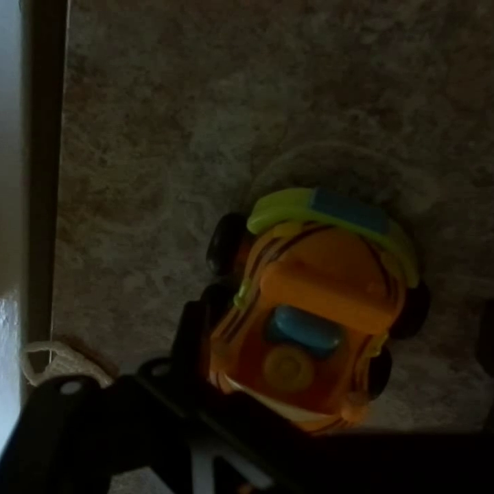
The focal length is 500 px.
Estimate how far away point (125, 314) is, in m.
0.285
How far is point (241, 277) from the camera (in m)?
0.225
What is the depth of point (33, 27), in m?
0.259
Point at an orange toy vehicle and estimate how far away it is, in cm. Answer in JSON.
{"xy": [330, 293], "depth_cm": 17.5}
